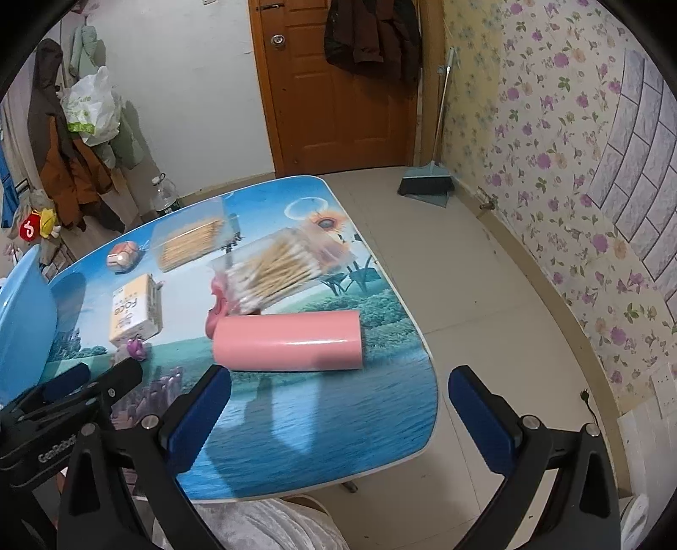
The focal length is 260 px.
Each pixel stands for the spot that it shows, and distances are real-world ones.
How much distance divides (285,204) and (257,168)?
1282mm

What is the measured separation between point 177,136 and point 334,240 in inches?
56.09

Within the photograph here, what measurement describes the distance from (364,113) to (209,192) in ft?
3.30

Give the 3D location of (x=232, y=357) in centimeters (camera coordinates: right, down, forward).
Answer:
(-6.0, 3.8, 13.4)

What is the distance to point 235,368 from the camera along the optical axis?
0.14m

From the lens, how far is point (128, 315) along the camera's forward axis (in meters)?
0.16

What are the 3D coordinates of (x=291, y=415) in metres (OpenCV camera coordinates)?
(-0.026, 0.068, 0.129)

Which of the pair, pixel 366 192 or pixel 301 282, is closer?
pixel 301 282

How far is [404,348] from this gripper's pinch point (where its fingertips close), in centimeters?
4.5

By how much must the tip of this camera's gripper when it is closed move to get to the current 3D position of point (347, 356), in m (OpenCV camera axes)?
(0.003, -0.001, 0.005)

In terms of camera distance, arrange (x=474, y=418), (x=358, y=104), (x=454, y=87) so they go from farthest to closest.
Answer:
(x=358, y=104), (x=454, y=87), (x=474, y=418)

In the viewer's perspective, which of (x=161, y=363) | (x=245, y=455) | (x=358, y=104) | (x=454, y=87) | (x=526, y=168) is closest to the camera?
(x=245, y=455)

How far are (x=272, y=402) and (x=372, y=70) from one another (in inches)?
54.51

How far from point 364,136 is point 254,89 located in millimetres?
674

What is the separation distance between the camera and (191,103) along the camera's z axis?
2.984 ft

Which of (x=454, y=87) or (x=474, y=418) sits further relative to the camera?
(x=454, y=87)

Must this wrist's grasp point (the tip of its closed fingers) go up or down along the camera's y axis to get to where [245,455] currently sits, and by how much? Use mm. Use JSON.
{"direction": "down", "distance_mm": 52}

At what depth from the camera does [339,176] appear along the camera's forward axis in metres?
1.42

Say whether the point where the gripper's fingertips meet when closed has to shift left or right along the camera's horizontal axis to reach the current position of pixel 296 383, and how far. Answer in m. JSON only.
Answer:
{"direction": "left", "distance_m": 0.025}

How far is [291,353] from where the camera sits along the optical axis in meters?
0.14

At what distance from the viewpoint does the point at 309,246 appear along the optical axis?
221 mm

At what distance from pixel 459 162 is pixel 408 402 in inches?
53.57

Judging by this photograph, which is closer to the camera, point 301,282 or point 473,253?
point 301,282

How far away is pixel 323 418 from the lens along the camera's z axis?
12.7cm

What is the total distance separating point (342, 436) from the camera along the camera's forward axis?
120 mm

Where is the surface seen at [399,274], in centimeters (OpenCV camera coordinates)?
(21.5, -5.6, 90.1)

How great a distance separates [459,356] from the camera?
68.2 cm
